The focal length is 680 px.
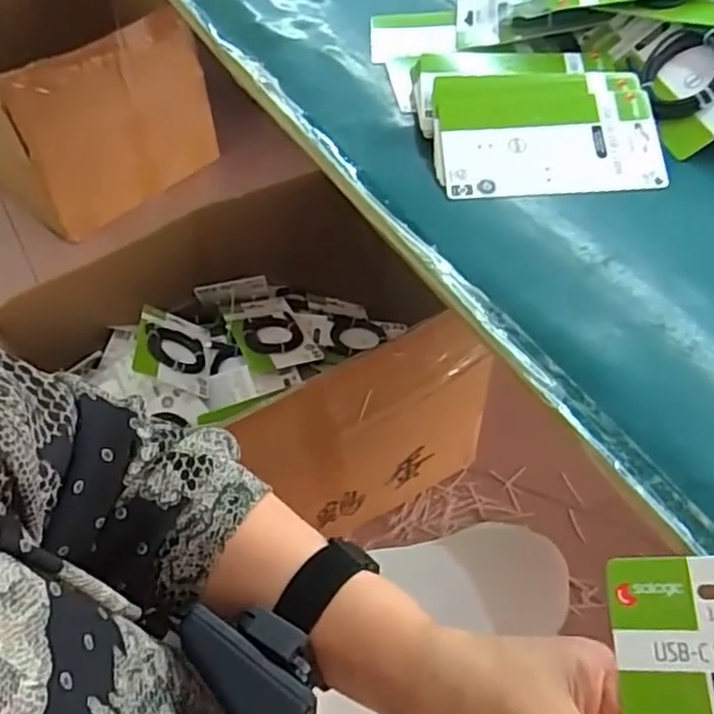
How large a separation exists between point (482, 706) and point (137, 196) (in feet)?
5.938

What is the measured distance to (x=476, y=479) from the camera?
122.3 cm

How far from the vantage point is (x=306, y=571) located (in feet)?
1.089

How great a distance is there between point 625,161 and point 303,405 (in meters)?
0.419

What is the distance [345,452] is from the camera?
2.908ft

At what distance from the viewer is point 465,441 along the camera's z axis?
116.1 cm

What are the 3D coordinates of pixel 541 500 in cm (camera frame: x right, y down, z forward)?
(33.2, 25.7, 121.9)

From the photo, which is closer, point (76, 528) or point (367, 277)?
point (76, 528)

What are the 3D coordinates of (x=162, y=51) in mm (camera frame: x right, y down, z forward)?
(-445, -698, 1563)

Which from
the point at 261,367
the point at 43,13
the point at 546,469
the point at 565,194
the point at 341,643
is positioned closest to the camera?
the point at 341,643

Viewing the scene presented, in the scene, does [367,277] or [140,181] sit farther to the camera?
[140,181]

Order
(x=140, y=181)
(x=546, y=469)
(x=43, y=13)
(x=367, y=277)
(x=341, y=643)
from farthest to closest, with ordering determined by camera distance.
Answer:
(x=140, y=181), (x=43, y=13), (x=546, y=469), (x=367, y=277), (x=341, y=643)

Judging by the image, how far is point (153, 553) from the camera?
1.094 ft

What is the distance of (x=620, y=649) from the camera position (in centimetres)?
28.1

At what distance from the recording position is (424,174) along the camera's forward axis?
1.961 ft

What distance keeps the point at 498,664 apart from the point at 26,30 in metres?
1.766

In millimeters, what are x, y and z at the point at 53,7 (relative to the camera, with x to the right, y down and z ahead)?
(-707, -812, 1587)

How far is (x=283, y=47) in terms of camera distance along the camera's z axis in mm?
756

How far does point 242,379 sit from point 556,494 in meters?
0.639

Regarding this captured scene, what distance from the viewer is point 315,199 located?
94.9 centimetres

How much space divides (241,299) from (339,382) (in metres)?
0.306

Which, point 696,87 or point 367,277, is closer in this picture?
point 696,87

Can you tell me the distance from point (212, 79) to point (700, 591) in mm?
1651
